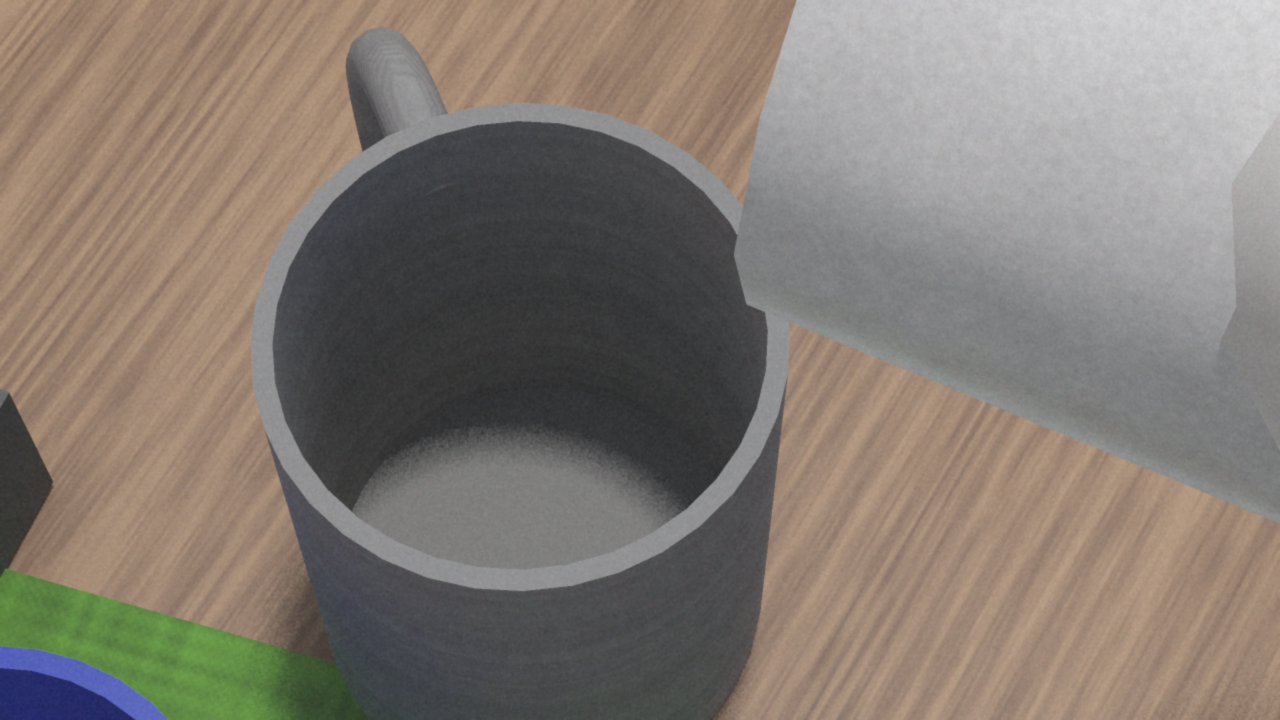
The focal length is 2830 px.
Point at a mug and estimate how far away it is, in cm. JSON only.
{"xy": [520, 410], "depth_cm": 48.2}
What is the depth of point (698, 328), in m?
0.436
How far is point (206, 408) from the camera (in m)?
0.488
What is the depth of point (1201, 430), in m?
0.214
